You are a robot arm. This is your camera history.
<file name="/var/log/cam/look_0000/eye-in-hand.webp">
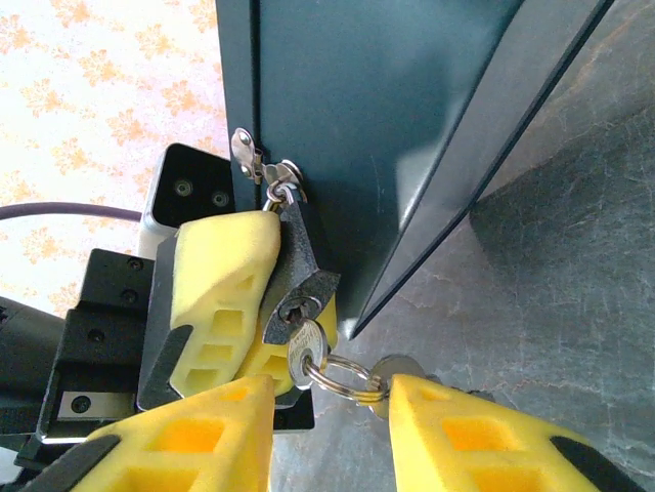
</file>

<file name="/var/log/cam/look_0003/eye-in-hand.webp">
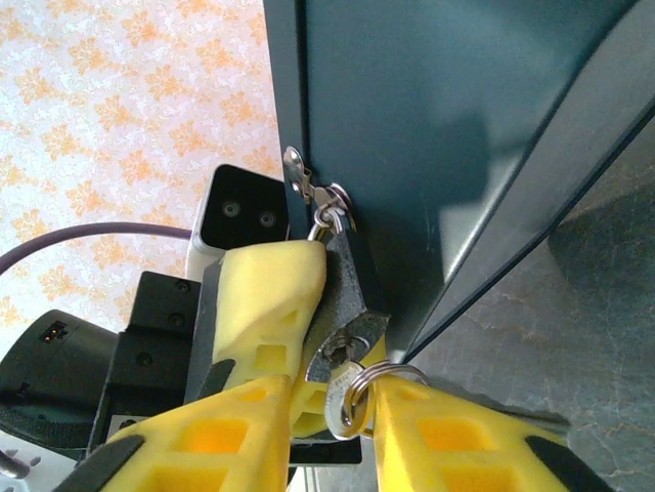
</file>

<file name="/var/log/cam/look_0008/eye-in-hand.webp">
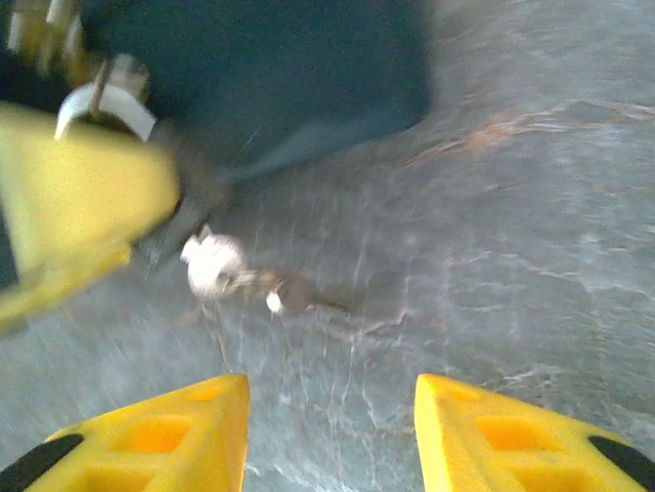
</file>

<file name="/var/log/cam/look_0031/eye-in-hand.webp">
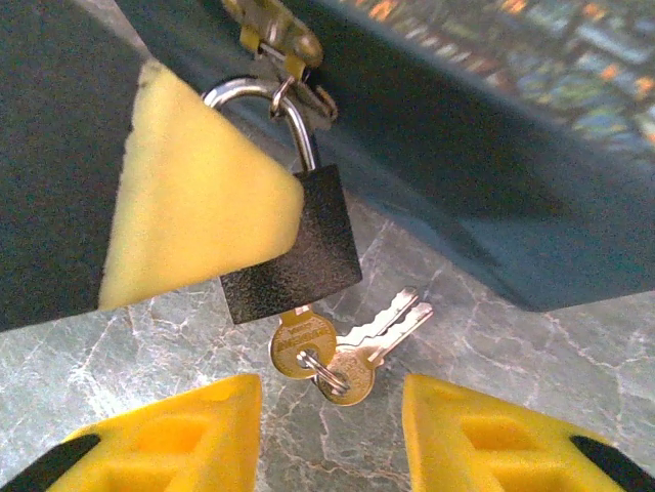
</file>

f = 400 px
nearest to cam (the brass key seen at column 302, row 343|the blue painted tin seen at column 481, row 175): blue painted tin
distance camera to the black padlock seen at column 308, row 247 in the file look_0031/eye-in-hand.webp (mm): 89
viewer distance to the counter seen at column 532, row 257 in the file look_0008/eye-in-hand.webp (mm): 130
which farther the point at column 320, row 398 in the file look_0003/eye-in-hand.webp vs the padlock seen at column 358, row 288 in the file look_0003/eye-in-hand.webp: point at column 320, row 398 in the file look_0003/eye-in-hand.webp
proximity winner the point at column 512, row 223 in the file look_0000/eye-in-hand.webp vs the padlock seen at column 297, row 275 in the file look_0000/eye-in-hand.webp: padlock seen at column 297, row 275 in the file look_0000/eye-in-hand.webp
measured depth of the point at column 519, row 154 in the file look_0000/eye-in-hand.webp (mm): 221
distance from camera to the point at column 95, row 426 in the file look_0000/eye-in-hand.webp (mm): 139
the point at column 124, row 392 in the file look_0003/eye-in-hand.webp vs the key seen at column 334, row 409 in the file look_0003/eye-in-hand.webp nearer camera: key seen at column 334, row 409 in the file look_0003/eye-in-hand.webp
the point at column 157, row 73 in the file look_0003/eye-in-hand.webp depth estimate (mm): 643
